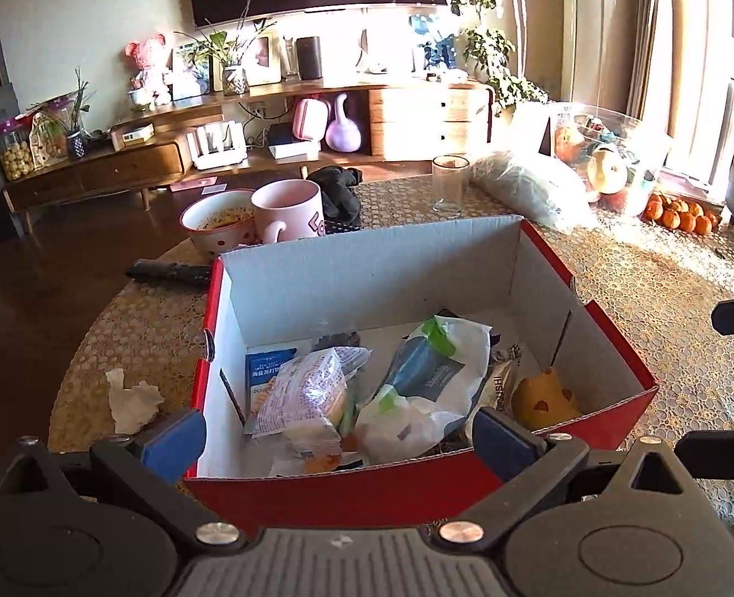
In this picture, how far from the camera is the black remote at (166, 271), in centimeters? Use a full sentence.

The camera sees the black remote at (166, 271) at a depth of 48.5 centimeters.

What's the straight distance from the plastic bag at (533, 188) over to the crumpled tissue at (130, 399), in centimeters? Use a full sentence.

In the real scene, the plastic bag at (533, 188) and the crumpled tissue at (130, 399) are separated by 55.6 centimeters, point to point.

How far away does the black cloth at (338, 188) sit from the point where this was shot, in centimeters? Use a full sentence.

In camera coordinates, the black cloth at (338, 188) has a depth of 57.7 centimeters.

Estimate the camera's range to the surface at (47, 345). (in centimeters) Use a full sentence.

The z-distance from the camera to the surface at (47, 345) is 113.8 centimeters.

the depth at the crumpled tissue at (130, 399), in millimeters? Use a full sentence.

The crumpled tissue at (130, 399) is at a depth of 320 millimeters.

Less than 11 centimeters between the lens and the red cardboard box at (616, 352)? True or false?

False.

